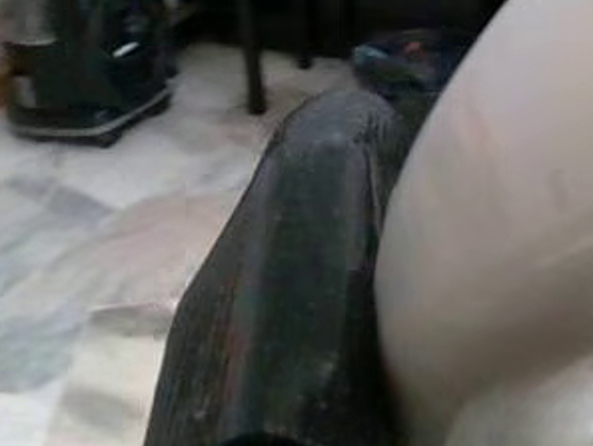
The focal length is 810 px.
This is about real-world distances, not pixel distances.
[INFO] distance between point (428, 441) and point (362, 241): 0.017 metres
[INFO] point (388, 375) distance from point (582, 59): 0.029 metres
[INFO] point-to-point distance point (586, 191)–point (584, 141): 0.004 metres
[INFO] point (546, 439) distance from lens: 0.066 metres
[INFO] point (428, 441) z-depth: 0.069 metres
